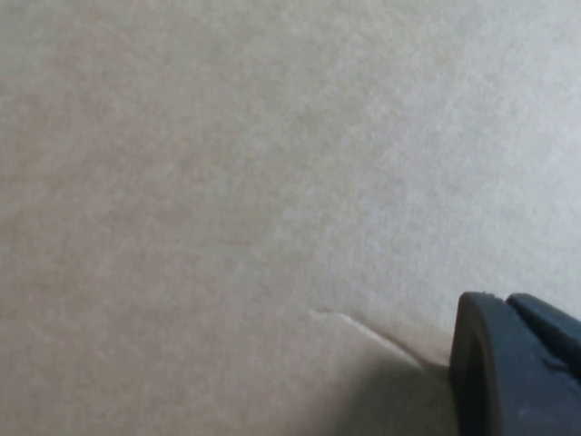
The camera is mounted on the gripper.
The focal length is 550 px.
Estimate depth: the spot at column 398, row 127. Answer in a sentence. In this image, the depth of the spot at column 398, row 127 is roughly 0.184 metres.
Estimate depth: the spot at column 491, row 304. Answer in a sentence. In this image, the depth of the spot at column 491, row 304 is roughly 0.113 metres.
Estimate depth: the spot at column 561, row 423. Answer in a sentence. In this image, the depth of the spot at column 561, row 423 is roughly 0.073 metres.
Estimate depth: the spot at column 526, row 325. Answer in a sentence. In this image, the depth of the spot at column 526, row 325 is roughly 0.104 metres.
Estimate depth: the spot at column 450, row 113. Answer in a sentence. In this image, the depth of the spot at column 450, row 113 is roughly 0.189 metres.
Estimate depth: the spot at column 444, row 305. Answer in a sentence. In this image, the depth of the spot at column 444, row 305 is roughly 0.160 metres.
